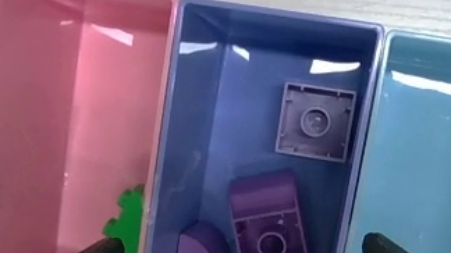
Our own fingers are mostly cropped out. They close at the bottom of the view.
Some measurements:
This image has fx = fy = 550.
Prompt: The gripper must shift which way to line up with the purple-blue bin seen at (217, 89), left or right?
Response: Left.

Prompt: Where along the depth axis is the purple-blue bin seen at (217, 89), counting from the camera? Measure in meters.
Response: Approximately 0.266 m.

